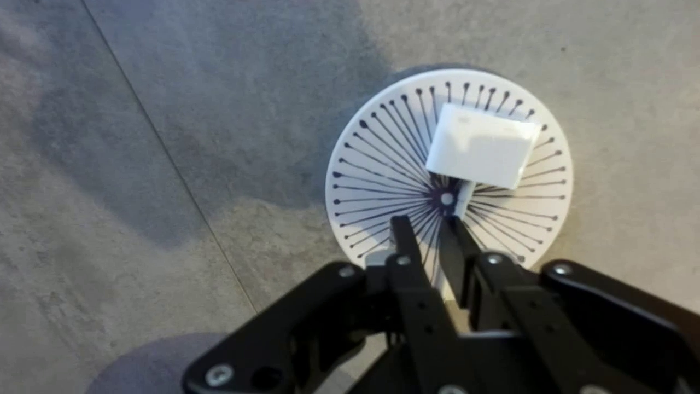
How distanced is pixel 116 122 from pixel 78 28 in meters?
0.04

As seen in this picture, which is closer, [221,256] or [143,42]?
[143,42]

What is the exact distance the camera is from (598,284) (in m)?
0.11

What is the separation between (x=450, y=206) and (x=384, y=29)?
0.248ft

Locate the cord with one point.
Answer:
(465, 197)

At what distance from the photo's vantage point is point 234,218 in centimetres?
18.9

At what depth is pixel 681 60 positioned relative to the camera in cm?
15.3

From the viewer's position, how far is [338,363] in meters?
0.12

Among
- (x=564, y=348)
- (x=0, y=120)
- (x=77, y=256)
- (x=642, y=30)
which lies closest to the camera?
(x=564, y=348)

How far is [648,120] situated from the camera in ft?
0.53

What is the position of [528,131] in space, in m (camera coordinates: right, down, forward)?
(0.066, -0.025, 0.150)

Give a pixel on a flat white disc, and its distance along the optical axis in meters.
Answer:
(350, 197), 0.171 meters

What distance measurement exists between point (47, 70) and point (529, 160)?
0.20m

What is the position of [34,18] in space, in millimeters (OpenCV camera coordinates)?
(-128, -73, 162)

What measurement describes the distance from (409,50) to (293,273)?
0.378 feet

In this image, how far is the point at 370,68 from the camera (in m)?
0.16

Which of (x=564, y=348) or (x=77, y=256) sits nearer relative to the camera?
(x=564, y=348)

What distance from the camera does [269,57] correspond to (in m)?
0.16

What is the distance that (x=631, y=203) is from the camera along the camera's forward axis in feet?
0.57
